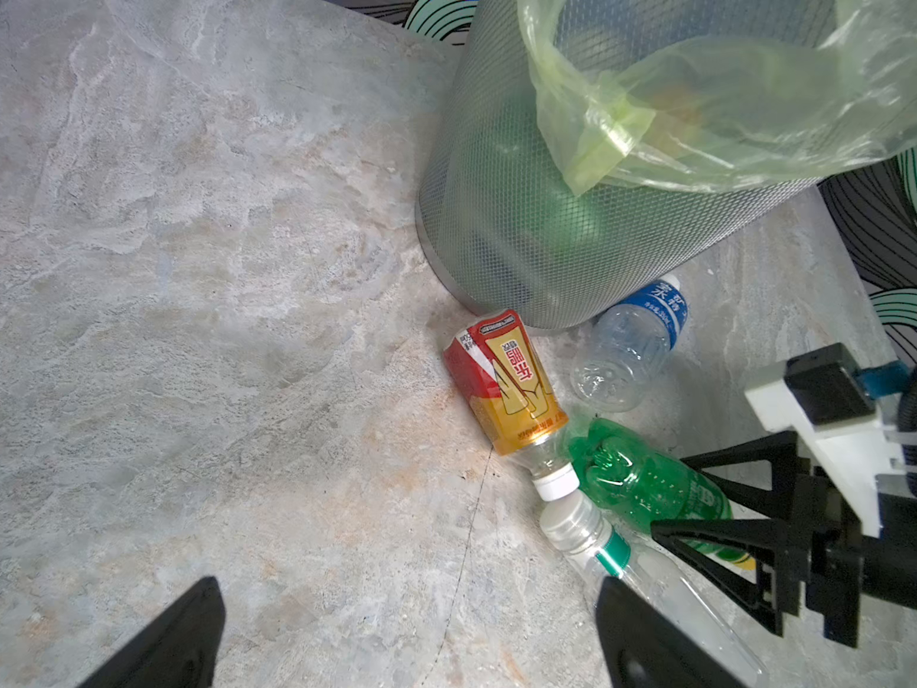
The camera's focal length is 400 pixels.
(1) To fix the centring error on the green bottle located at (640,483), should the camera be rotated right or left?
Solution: right
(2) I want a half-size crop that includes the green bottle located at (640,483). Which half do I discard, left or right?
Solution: left
